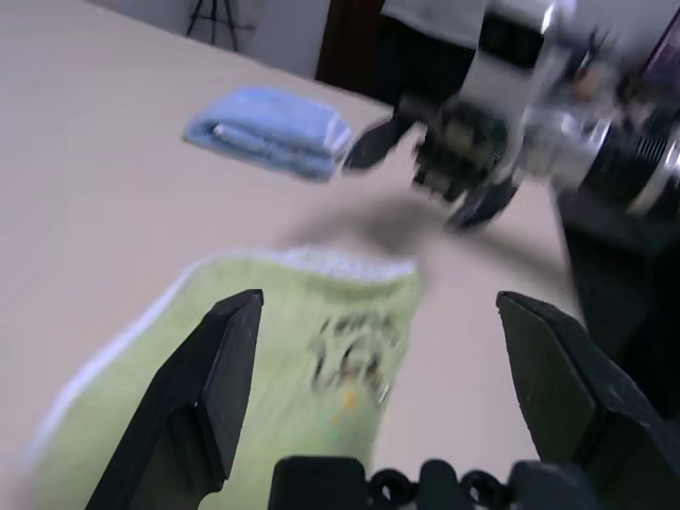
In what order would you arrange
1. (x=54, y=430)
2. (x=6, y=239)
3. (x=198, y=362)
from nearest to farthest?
(x=198, y=362) < (x=54, y=430) < (x=6, y=239)

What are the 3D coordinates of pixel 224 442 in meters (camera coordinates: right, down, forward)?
(-0.023, 0.036, 0.084)

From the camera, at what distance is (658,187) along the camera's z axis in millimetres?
318

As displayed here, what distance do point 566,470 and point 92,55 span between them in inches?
26.85

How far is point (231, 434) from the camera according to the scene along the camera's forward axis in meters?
0.09

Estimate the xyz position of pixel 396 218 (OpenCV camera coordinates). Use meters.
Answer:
(0.057, -0.044, 0.434)

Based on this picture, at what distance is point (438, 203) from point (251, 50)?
1.90 m

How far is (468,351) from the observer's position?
0.32 meters

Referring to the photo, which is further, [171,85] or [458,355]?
[171,85]

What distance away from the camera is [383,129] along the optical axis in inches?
12.58

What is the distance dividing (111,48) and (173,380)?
673 mm

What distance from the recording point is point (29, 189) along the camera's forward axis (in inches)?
12.94

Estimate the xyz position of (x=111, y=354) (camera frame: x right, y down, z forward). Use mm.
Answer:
(-132, 53, 240)

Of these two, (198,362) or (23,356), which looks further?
(23,356)

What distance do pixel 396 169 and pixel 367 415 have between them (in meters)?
0.36

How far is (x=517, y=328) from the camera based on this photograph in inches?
4.35

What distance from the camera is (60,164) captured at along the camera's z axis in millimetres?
363

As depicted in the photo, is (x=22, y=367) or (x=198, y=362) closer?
(x=198, y=362)

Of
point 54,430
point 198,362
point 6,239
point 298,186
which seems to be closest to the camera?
point 198,362

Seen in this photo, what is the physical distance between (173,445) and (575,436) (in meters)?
0.07

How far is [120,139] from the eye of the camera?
415mm

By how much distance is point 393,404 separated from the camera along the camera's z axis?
26.6 centimetres

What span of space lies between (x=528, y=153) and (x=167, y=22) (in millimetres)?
2355
